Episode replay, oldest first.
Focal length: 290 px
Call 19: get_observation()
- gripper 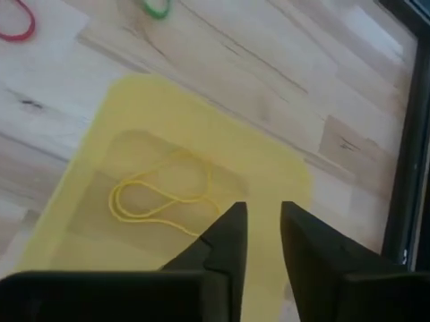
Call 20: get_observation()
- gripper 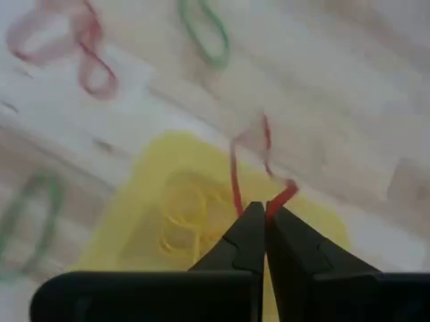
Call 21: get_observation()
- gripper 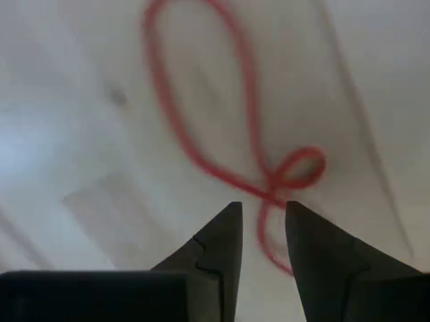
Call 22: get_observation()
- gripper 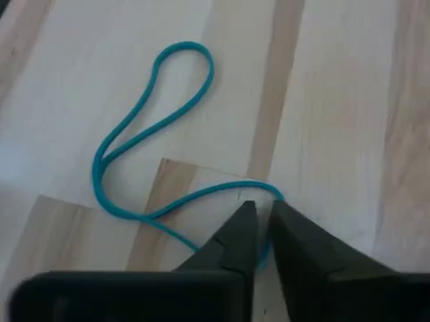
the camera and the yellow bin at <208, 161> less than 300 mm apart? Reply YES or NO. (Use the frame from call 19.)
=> YES
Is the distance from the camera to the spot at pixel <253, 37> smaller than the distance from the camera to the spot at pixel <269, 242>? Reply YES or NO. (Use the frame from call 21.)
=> YES
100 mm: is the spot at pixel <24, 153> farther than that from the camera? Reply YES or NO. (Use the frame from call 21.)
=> YES
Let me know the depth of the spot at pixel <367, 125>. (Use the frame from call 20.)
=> Seen from the camera, the spot at pixel <367, 125> lies at a depth of 245 mm.
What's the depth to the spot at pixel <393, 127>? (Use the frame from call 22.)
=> Seen from the camera, the spot at pixel <393, 127> lies at a depth of 84 mm.
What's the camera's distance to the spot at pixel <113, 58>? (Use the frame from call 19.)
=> Relative to the camera, the spot at pixel <113, 58> sits at a depth of 213 mm.
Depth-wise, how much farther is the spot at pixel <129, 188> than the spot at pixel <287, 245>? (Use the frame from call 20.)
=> Subtracting the depth of the spot at pixel <287, 245> from that of the spot at pixel <129, 188> gives 151 mm.
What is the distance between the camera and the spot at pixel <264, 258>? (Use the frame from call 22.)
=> The z-distance from the camera to the spot at pixel <264, 258> is 81 mm.
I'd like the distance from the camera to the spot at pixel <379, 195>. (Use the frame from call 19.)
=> Measured from the camera, the spot at pixel <379, 195> is 295 mm away.
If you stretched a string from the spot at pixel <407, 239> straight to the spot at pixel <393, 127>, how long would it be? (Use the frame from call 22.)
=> The distance from the spot at pixel <407, 239> to the spot at pixel <393, 127> is 33 mm.
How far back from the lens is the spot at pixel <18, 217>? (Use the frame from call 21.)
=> The depth of the spot at pixel <18, 217> is 151 mm.
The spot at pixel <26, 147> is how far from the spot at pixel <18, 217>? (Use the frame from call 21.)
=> The straight-line distance between the spot at pixel <18, 217> and the spot at pixel <26, 147> is 43 mm.
